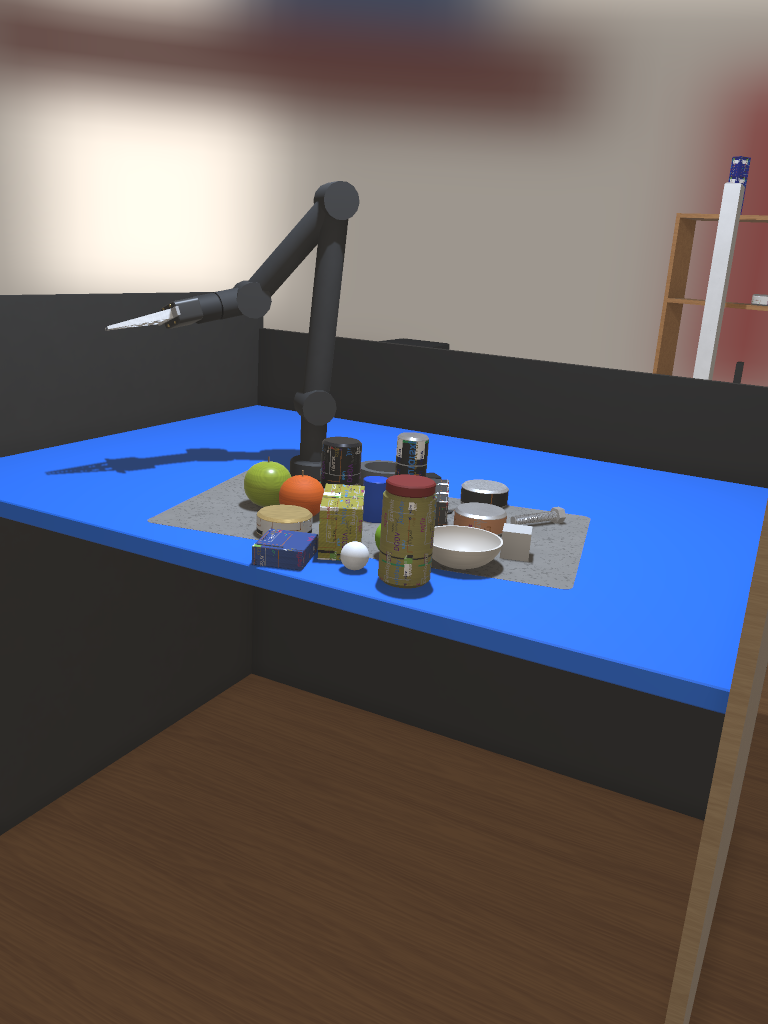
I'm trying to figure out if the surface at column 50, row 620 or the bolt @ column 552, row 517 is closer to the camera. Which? the bolt @ column 552, row 517
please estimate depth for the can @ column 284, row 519 130 centimeters
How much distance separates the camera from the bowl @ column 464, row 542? 131 centimeters
